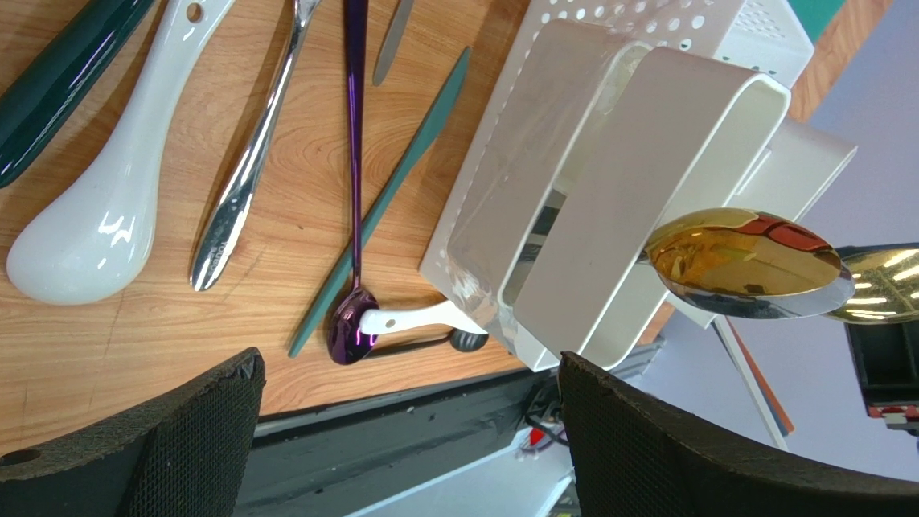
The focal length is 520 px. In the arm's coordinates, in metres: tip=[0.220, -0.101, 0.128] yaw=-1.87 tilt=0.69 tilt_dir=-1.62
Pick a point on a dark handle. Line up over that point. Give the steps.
Dark handle: at (47, 91)
Spot straight below the gripper: (233, 191)
Gap right in the picture ≈ -0.051 m
Gap up in the picture ≈ 0.057 m
Picture right, in the arm's axes = (cos(yaw), sin(yaw)) = (cos(-1.87), sin(-1.87)) = (-0.295, -0.956)
Picture up, in the arm's axes = (-sin(yaw), cos(yaw)) = (0.956, -0.295)
Move = gap right × picture right + gap up × picture up = -0.051 × (-0.295, -0.956) + 0.057 × (0.956, -0.295) = (0.070, 0.032) m
New position = tip + move = (0.220, -0.101) + (0.070, 0.032) = (0.290, -0.069) m
Length of the move = √(0.070² + 0.032²) = 0.077 m
Lined up before moving (within 0.02 m)? 0.077 ≥ 0.02, so no
